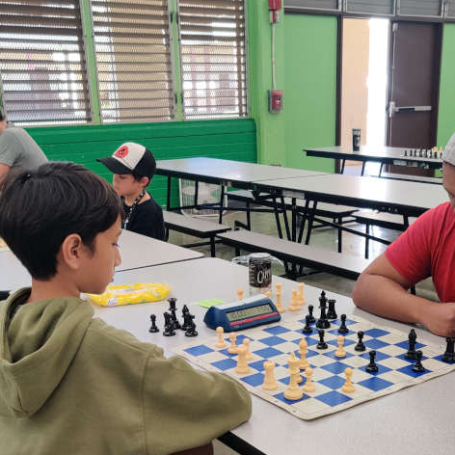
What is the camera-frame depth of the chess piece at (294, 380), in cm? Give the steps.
Edge pixels: (297, 365), (289, 400)
Physical size across the line of sight ≈ 7.9 cm
Size in the image = sqrt((297 - 289)^2 + (400 - 365)^2) = 36 px
Focal length ≈ 650 px
Depth = focal length * physical size / size in the image = 650 * 7.9 / 36 = 142.6 cm
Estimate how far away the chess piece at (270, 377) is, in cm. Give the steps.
Edge pixels: (271, 360), (269, 391)
Physical size across the line of sight ≈ 7.0 cm
Size in the image = sqrt((271 - 269)^2 + (391 - 360)^2) = 31 px
Depth = focal length * physical size / size in the image = 650 * 7.0 / 31 = 146.8 cm
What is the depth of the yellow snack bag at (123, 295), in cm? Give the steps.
Edge pixels: (87, 298), (171, 290)
Physical size across the line of sight ≈ 28.0 cm
Size in the image = sqrt((171 - 87)^2 + (298 - 290)^2) = 84 px
Depth = focal length * physical size / size in the image = 650 * 28.0 / 84 = 216.7 cm
